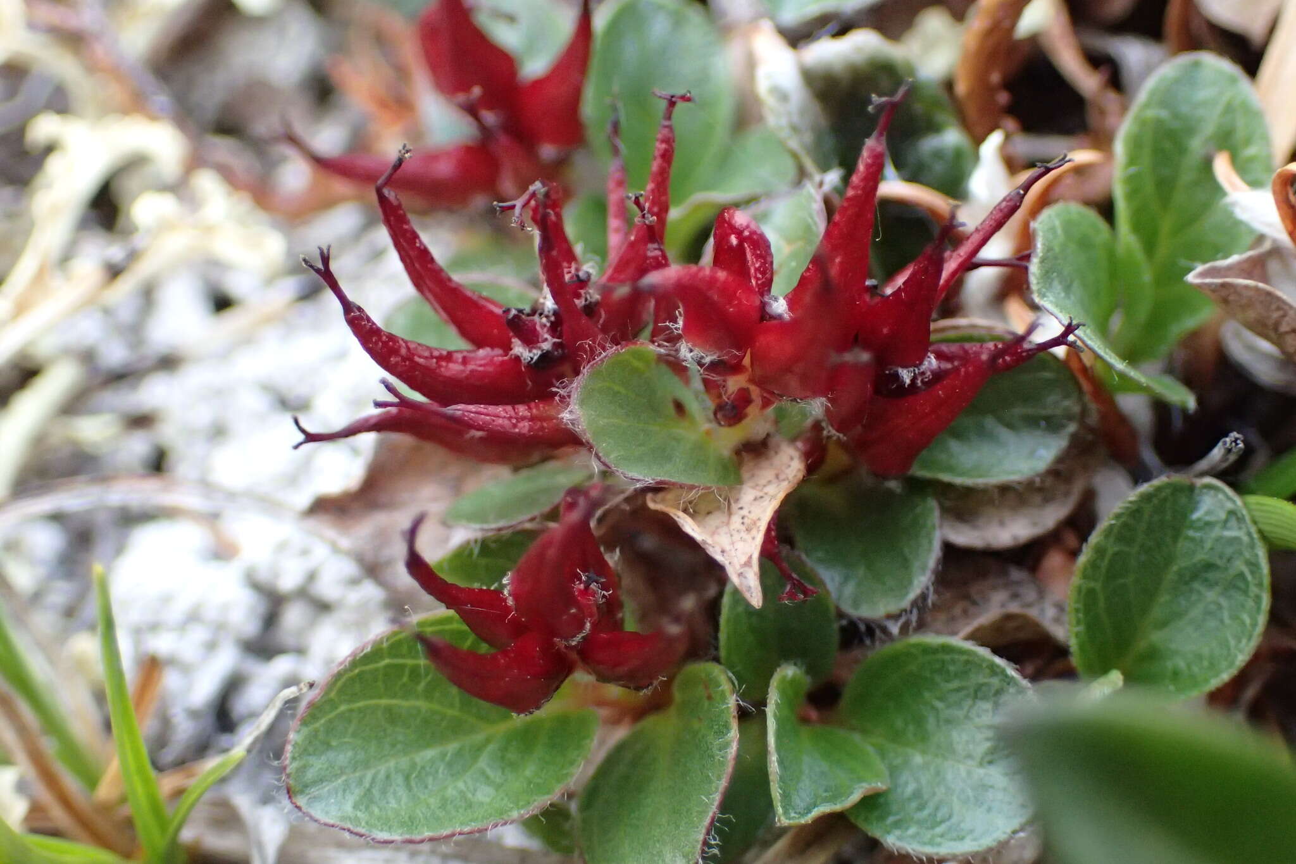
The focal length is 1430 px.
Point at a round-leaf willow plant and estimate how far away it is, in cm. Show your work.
Pixel: (704, 407)
Edges: (289, 770), (1054, 168)
Size in the image = sqrt((1054 - 289)^2 + (770 - 168)^2) = 973 px
Actual size ≈ 2.6 cm
Depth = focal length * actual size / size in the image = 1430 * 2.6 / 973 = 3.8 cm
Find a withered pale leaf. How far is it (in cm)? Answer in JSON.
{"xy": [1017, 502], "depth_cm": 4.3}
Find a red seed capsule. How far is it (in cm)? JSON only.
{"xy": [437, 363], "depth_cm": 3.9}
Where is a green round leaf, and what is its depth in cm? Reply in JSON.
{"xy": [425, 747], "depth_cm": 3.9}
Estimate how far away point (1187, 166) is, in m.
0.043
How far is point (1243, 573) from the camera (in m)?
0.037
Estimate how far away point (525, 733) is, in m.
0.040
